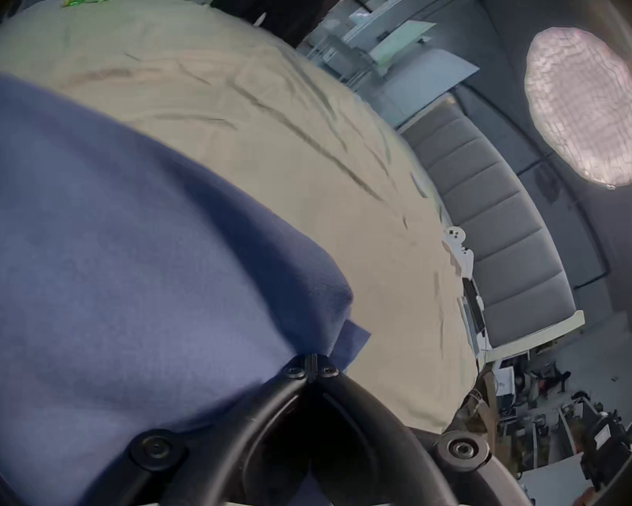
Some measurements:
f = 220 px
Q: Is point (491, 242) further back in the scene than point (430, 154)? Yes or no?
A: no
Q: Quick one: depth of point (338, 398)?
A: 6.9 cm
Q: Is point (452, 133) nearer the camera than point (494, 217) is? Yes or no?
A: no
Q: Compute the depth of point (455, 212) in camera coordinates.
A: 77.4 cm
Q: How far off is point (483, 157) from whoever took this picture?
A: 69.1 cm
